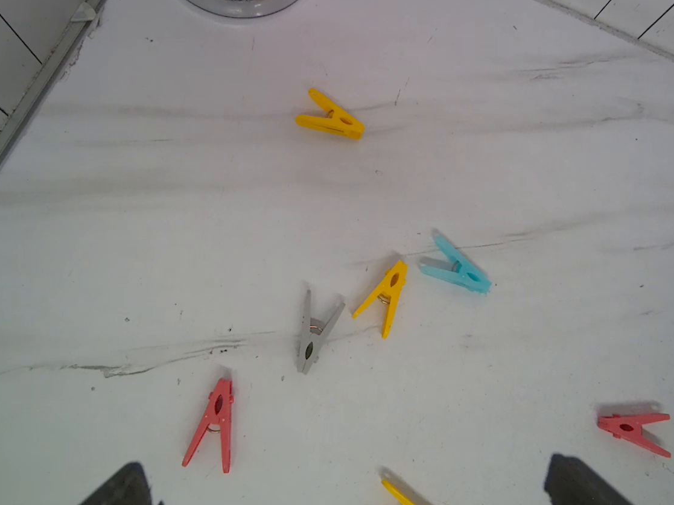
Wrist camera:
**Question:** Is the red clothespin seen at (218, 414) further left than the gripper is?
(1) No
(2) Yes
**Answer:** 2

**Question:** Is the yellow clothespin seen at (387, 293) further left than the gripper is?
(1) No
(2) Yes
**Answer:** 1

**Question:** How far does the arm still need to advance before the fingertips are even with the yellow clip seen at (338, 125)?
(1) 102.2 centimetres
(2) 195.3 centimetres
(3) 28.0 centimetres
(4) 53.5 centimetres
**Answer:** 3

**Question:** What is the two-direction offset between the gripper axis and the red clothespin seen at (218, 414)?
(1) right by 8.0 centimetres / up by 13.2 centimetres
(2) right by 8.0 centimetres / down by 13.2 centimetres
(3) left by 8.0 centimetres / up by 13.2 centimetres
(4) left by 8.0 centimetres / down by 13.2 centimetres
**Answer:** 4

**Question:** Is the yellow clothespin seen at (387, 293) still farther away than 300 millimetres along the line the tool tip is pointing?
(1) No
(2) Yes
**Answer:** 1

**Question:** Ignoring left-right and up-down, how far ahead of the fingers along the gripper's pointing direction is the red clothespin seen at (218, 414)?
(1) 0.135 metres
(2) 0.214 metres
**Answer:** 1

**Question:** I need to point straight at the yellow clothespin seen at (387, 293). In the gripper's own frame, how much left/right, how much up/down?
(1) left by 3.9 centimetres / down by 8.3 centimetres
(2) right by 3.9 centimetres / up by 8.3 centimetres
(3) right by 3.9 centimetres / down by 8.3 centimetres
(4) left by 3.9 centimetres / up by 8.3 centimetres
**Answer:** 3

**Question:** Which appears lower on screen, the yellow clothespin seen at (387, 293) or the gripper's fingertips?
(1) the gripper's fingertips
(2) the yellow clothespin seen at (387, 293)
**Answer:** 1

